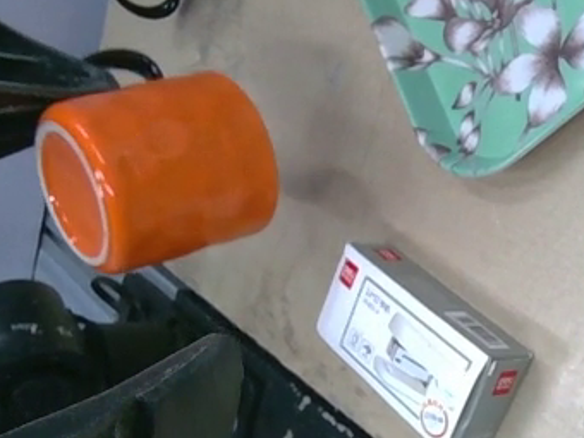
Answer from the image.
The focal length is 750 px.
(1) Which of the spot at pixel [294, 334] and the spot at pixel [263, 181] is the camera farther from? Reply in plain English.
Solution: The spot at pixel [294, 334], it's more distant.
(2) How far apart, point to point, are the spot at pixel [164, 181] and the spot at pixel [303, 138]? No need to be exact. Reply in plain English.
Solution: About 14 cm.
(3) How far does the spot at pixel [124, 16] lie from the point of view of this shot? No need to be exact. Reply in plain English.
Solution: 70 cm.
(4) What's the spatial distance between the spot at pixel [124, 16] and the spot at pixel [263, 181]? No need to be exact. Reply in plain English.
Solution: Somewhere around 36 cm.
